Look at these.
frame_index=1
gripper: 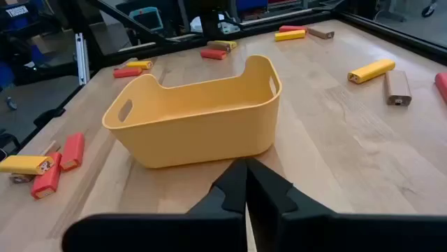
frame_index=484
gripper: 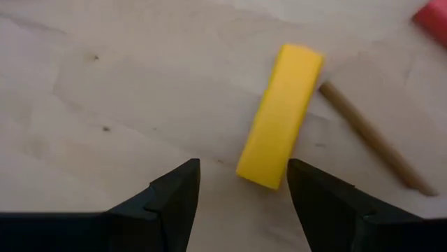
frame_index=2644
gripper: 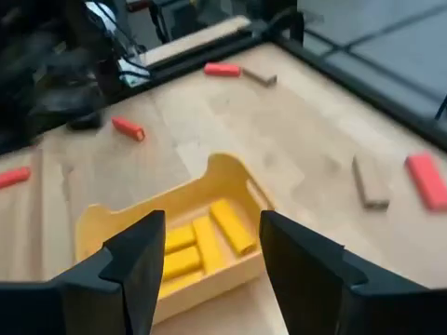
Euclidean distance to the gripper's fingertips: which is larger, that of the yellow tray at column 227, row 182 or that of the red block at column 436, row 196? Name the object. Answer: The red block
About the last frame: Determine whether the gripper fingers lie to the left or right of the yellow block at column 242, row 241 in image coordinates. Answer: Left
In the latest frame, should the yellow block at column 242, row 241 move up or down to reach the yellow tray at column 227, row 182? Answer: Up
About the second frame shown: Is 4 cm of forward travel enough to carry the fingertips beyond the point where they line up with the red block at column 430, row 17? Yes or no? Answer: Yes
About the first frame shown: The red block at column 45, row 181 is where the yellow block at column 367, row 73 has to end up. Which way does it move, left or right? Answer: Left
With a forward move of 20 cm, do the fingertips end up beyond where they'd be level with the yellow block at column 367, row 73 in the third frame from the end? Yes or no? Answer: No
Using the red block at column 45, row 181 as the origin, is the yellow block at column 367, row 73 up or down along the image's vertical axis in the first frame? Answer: Up
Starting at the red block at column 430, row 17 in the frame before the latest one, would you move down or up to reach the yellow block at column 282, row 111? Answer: Down
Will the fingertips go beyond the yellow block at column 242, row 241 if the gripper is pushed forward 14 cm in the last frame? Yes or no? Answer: No
